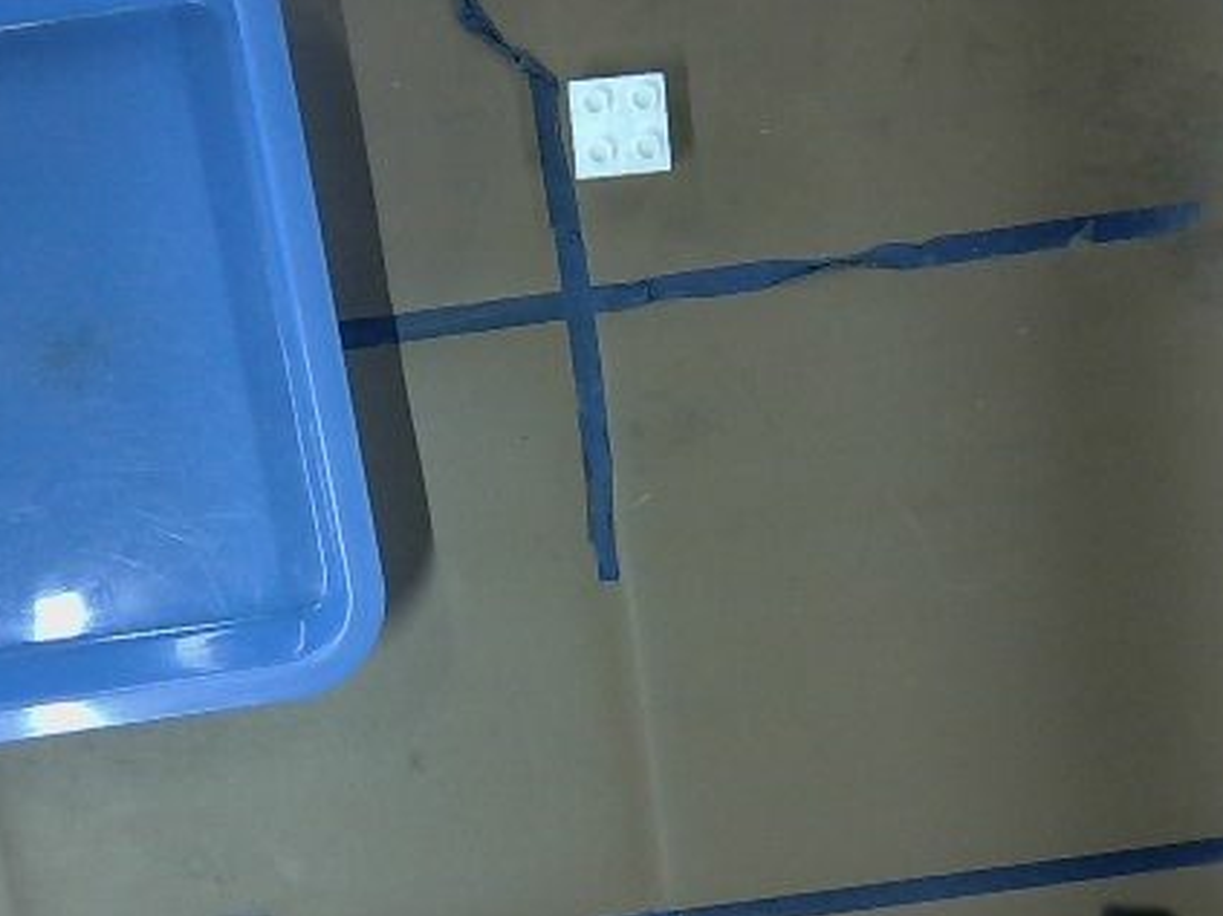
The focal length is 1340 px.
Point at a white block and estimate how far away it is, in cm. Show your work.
Position in the image: (617, 114)
Edge pixels: (614, 75), (624, 173)
Size in pixels = sqrt((624 - 614)^2 + (173 - 75)^2) = 99 px
True size: about 3.1 cm
Depth = focal length * true size / size in pixels = 1340 * 3.1 / 99 = 42.0 cm
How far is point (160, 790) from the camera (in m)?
0.498
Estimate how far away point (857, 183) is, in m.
0.464
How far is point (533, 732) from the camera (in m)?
0.496
